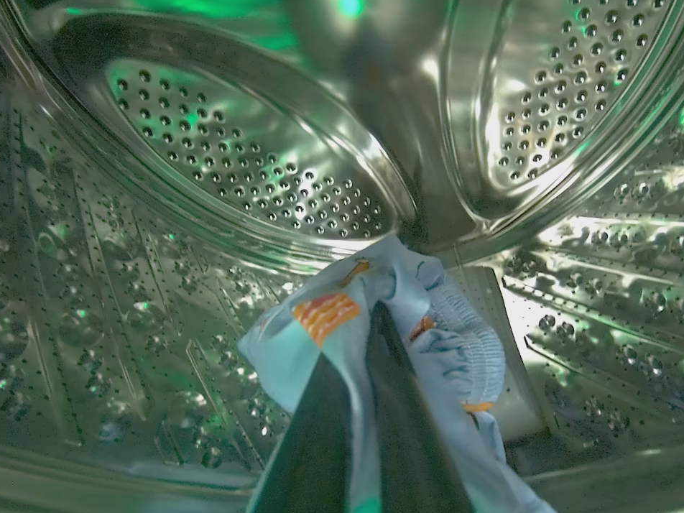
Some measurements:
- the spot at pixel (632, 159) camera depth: 25 centimeters.
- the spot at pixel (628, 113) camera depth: 24 centimeters.
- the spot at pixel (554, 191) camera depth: 29 centimeters.
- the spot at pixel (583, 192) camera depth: 28 centimeters.
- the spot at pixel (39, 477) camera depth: 16 centimeters.
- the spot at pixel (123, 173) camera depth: 29 centimeters.
